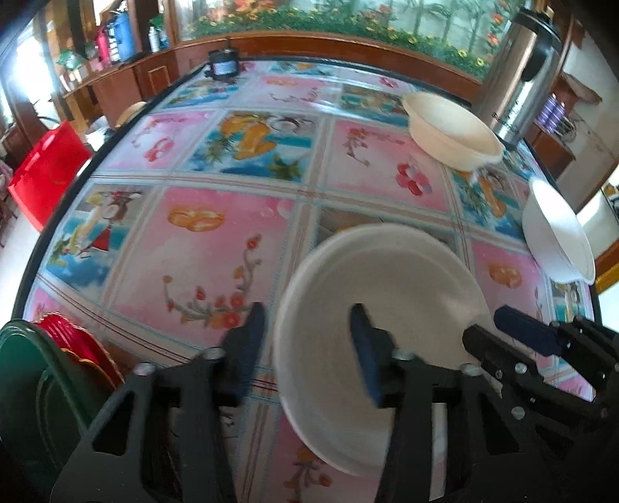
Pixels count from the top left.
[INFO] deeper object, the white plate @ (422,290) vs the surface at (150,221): The surface at (150,221).
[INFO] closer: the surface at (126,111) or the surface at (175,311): The surface at (175,311).
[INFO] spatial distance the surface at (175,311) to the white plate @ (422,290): 6 inches.
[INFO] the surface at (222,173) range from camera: 8 inches.
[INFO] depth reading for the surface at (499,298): 6 inches.
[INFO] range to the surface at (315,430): 3 inches.
